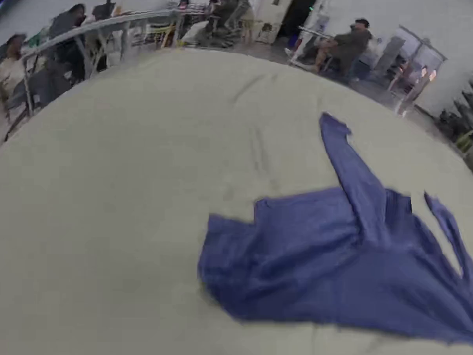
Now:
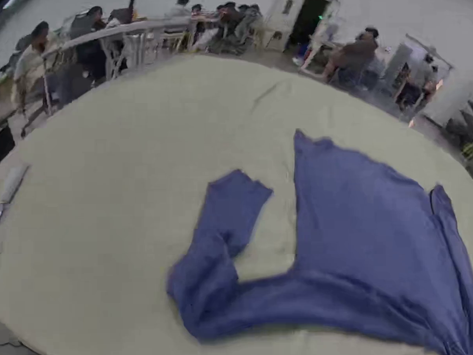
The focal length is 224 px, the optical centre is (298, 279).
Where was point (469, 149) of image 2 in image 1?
[463, 140]
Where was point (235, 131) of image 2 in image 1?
[208, 131]
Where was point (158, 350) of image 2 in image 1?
out of view
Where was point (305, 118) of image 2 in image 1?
[290, 111]
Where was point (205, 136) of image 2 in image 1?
[173, 139]
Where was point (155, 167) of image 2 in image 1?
[114, 183]
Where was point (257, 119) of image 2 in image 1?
[236, 115]
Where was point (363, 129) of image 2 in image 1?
[356, 122]
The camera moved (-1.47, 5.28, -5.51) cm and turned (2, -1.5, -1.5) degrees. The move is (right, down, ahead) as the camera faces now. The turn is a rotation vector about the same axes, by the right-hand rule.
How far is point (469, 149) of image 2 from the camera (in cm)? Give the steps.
Same point in image 1: (463, 140)
Lens distortion: too large to triangulate
Depth by eye ≈ 418.8 cm
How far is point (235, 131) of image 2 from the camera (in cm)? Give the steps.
Same point in image 1: (208, 131)
Lens distortion: too large to triangulate
Depth by eye ≈ 40.5 cm
